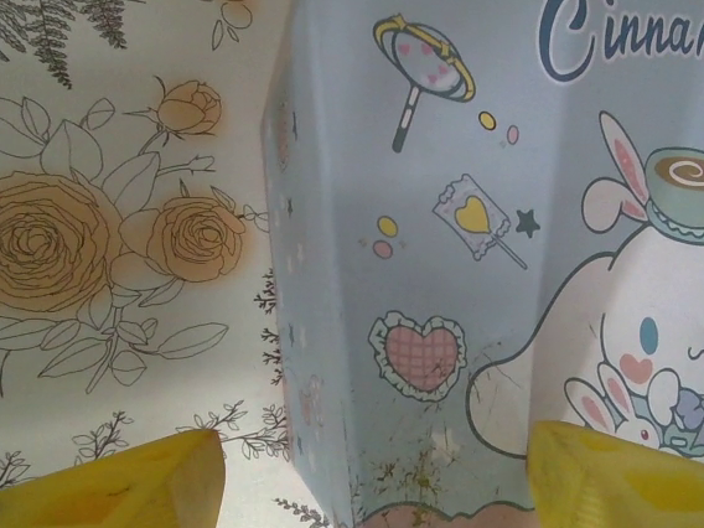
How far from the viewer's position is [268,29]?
0.160 meters

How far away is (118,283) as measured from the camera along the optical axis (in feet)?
0.457

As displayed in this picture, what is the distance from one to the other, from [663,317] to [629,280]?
0.016 meters

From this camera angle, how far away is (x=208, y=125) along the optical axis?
151 mm

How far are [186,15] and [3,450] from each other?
0.135 m

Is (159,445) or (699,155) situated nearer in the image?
(159,445)

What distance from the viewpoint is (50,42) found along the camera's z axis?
0.139 m

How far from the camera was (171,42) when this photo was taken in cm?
15.0

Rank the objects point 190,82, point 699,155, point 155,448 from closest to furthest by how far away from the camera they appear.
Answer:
point 155,448 < point 699,155 < point 190,82

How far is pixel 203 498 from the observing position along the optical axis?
8.7 centimetres

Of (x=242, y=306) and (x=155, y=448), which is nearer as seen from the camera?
(x=155, y=448)

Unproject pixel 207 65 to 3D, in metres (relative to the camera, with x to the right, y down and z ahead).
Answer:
(-0.045, -0.062, 0.153)

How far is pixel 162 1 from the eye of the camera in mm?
150

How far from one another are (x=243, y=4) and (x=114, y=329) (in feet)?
0.359

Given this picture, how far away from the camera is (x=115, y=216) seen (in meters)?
0.141

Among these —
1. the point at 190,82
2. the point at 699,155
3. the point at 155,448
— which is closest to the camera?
the point at 155,448

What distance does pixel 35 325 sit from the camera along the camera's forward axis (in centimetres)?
13.2

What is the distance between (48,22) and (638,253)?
0.173 m

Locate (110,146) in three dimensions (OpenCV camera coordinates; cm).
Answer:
(-7.0, -3.4, 14.2)

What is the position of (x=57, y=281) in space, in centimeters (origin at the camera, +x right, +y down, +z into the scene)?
(-8.1, 0.5, 13.5)

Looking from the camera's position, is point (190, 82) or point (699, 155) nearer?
point (699, 155)

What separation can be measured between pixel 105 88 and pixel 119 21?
0.070 ft
